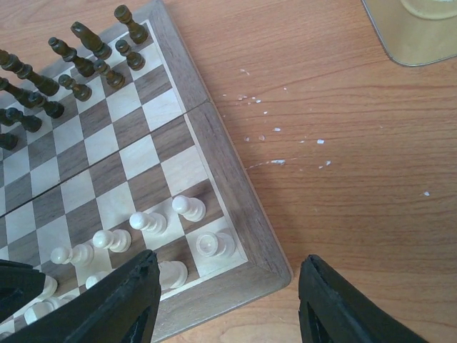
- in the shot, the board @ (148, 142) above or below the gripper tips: Above
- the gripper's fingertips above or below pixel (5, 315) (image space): Above
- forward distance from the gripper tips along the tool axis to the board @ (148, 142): 0.138 m
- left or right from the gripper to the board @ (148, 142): Left
